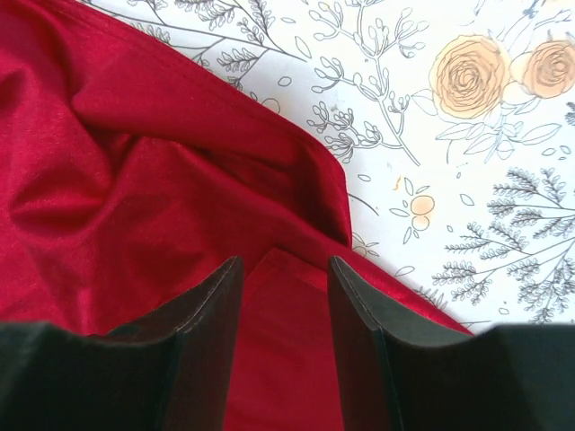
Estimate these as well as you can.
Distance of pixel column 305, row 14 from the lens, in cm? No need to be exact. That's 16 centimeters.
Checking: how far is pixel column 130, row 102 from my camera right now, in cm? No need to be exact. It's about 16 centimeters away.
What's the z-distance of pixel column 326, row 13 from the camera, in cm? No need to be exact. 16 centimeters from the camera.
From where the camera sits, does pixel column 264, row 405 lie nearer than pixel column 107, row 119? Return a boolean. false
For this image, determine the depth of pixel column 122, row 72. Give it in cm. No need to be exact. About 16 centimeters.
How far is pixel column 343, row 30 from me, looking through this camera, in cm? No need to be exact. It's about 16 centimeters away.
